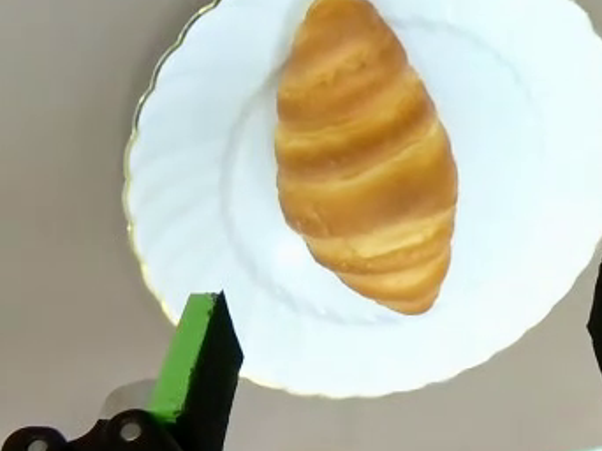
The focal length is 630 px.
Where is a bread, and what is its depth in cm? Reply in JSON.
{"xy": [363, 150], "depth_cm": 22.2}
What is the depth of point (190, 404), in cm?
10.4
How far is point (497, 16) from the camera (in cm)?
25.2
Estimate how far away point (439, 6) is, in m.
0.244
